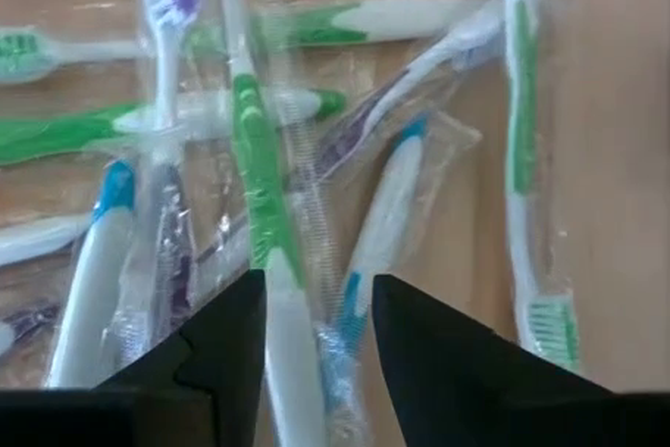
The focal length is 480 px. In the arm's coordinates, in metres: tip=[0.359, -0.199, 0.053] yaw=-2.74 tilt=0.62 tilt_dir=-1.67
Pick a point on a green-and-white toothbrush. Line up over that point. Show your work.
Green-and-white toothbrush: pixel (262, 191)
Going straight down, the gripper lands at: (291, 292)
Gap right in the image ≈ -0.008 m
Gap up in the image ≈ 0.028 m
Image right, in the arm's axes = (cos(yaw), sin(yaw)) = (cos(-2.74), sin(-2.74)) = (-0.920, -0.391)
Image up, in the arm's axes = (-sin(yaw), cos(yaw)) = (0.391, -0.920)
Move = gap right × image right + gap up × image up = -0.008 × (-0.920, -0.391) + 0.028 × (0.391, -0.920) = (0.018, -0.023) m
Target = tip + move = (0.359, -0.199) + (0.018, -0.023) = (0.377, -0.222) m
Distance to move = √(0.018² + (-0.023)²) = 0.029 m
Lined up before moving (within 0.02 m)? 0.029 ≥ 0.02, so no
